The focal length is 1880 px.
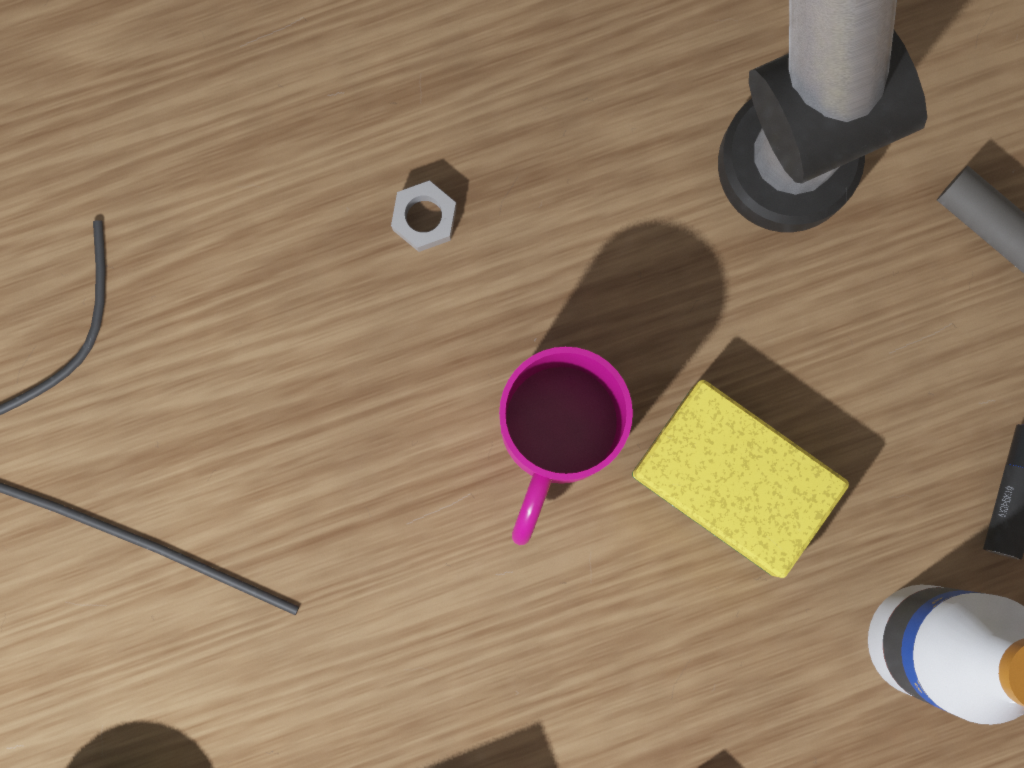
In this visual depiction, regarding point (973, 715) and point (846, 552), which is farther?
point (846, 552)

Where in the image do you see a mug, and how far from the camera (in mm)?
[562,423], 1018 mm

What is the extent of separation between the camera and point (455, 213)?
1.030m

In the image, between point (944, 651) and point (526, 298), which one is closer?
point (944, 651)

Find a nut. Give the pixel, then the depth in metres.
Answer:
[414, 197], 1.014 metres

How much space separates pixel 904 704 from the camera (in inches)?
39.82

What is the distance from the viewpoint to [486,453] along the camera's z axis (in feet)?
3.350

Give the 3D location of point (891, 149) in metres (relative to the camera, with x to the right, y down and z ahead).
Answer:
(0.209, -0.129, 1.033)

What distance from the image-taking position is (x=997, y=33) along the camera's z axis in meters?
1.038

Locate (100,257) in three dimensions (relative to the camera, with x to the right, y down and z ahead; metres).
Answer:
(-0.224, -0.069, 1.024)

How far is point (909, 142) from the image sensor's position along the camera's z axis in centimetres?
103.3

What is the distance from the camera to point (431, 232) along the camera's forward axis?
1.013 m

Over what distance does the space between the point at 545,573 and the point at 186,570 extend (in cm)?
19.4

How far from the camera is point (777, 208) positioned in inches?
39.19

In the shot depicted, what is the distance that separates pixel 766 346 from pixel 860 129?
201mm

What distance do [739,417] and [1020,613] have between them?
18.9cm

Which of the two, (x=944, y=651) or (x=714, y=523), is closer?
(x=944, y=651)

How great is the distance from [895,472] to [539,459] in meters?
0.194

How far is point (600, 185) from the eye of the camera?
1.032 metres
